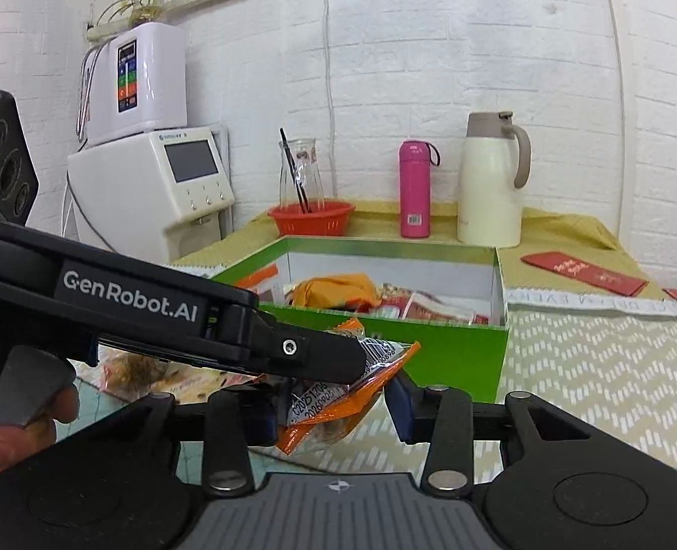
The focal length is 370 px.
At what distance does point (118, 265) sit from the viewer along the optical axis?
6.5 cm

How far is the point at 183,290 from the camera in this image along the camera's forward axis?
6.9 cm

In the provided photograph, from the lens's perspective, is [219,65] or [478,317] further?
[219,65]

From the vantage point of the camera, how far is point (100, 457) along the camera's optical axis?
5.5cm

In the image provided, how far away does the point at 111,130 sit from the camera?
78.2cm

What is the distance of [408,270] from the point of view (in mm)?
463

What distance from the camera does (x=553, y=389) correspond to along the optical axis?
0.27m

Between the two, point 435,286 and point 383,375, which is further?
point 435,286

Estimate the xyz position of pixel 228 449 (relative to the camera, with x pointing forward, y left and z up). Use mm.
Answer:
(65, 21, -34)

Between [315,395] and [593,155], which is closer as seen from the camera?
[315,395]

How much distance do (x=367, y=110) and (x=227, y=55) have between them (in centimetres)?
42.1

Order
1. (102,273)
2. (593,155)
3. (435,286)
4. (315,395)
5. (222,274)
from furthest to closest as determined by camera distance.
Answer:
(593,155) > (435,286) > (222,274) > (315,395) > (102,273)

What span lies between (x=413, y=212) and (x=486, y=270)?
347mm

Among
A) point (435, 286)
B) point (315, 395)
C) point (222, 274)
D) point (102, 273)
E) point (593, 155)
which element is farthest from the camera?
point (593, 155)

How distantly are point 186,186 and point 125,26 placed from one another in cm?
57.7

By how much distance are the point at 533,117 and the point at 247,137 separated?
2.252ft

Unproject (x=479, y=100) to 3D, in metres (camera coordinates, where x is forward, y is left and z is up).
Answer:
(0.698, -0.298, 0.371)

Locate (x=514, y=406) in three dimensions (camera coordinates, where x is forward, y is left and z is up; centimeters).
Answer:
(8.3, -4.4, -3.3)

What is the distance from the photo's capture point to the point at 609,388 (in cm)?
25.0

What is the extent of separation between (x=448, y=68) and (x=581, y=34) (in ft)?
1.08

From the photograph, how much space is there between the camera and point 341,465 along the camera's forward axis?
0.720 ft

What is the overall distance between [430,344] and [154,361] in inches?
8.57

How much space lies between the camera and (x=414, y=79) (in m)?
0.73
